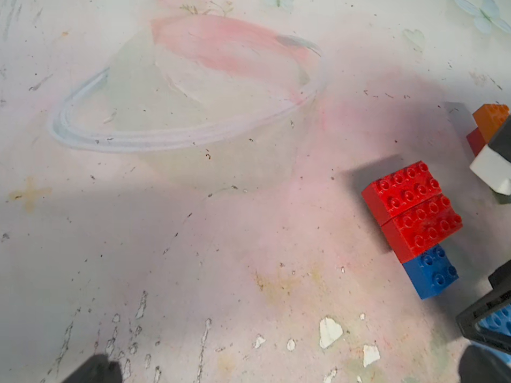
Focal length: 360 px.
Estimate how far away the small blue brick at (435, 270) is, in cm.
29.3
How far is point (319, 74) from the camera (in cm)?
38.7
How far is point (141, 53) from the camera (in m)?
0.33
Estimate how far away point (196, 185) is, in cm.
28.4
